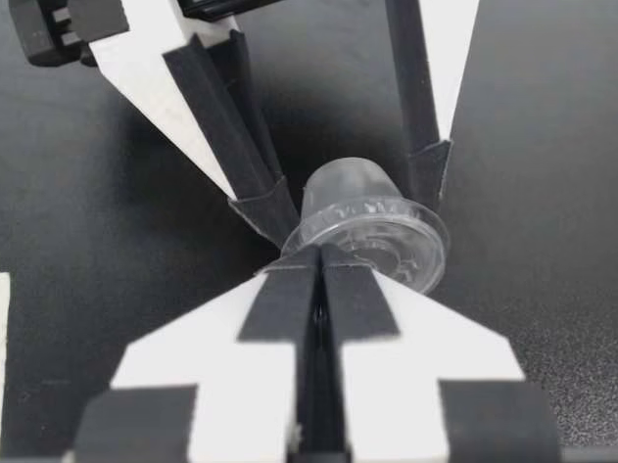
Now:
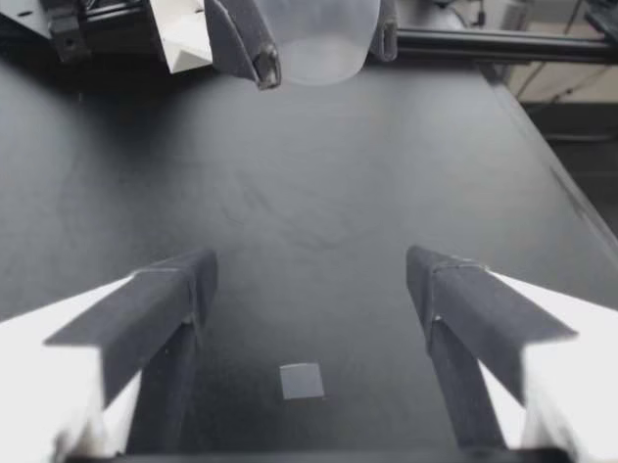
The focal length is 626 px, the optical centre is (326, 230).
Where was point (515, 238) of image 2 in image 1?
out of view
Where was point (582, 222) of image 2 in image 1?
out of view
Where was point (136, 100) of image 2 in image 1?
out of view
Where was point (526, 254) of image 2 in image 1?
out of view
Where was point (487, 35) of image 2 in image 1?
out of view
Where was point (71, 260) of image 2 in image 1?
out of view
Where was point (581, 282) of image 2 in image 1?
out of view
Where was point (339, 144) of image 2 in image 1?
out of view
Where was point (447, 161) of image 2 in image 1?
out of view
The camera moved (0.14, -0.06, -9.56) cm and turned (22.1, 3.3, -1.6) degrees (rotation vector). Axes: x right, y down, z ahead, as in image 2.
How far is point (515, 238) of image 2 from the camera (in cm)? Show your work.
Same point in image 1: out of view, so can't triangulate
Depth by eye: about 36.8 cm
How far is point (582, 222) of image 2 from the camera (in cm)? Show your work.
Same point in image 1: out of view, so can't triangulate
Depth by eye: about 38.6 cm
